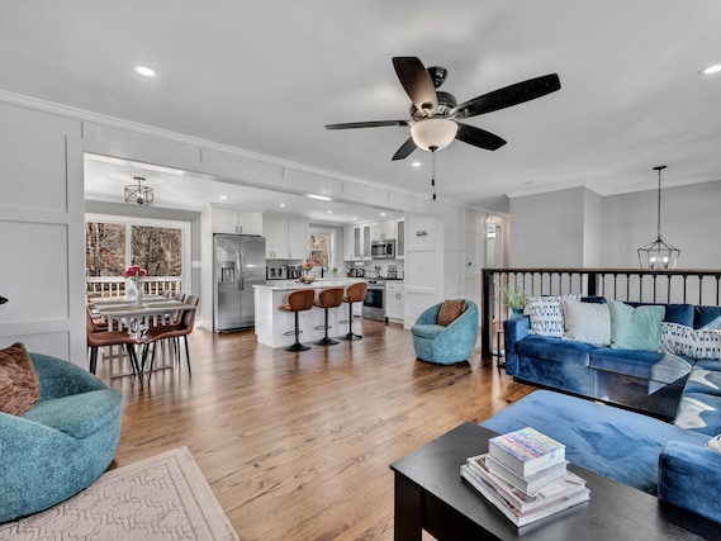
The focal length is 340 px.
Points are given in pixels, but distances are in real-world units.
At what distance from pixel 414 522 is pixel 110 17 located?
2.69m

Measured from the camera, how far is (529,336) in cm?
355

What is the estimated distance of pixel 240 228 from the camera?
263 inches

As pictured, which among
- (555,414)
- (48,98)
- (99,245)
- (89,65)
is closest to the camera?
(555,414)

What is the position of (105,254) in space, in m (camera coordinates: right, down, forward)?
(-4.55, -0.29, 6.11)

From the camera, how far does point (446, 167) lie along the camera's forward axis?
174 inches

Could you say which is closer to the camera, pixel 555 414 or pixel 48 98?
pixel 555 414

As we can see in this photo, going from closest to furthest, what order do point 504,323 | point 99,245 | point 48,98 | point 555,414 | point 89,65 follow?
point 555,414, point 89,65, point 48,98, point 504,323, point 99,245

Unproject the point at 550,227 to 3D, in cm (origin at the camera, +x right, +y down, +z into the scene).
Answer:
(311, -70, 553)

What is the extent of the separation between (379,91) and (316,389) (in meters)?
2.72

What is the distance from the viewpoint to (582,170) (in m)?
4.56

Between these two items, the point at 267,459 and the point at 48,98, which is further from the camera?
the point at 48,98

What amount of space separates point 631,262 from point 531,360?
13.1 ft

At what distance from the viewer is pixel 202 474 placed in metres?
2.03

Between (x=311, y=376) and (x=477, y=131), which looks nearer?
(x=477, y=131)

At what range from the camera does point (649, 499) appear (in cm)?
104

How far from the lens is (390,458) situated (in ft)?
7.18

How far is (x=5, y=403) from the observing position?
1.81 metres

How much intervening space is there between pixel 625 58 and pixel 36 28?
11.2 ft

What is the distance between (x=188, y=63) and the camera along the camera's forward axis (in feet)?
7.14

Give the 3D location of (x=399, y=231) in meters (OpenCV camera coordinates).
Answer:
(0.89, -0.89, 7.66)

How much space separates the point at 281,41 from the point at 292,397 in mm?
2813

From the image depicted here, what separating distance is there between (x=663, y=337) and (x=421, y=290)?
392 centimetres
